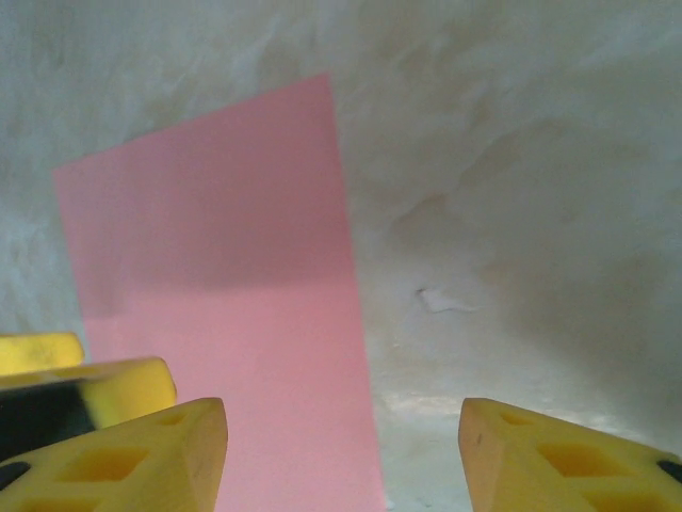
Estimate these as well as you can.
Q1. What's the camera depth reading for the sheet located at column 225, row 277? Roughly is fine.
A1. 0.17 meters

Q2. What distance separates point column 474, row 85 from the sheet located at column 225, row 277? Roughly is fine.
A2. 0.12 meters

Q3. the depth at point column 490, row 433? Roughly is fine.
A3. 0.08 meters

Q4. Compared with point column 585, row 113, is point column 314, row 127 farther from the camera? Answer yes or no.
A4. yes

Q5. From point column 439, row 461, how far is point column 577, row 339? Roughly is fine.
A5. 0.06 meters

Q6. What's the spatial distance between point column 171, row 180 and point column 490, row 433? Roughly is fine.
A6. 0.16 meters

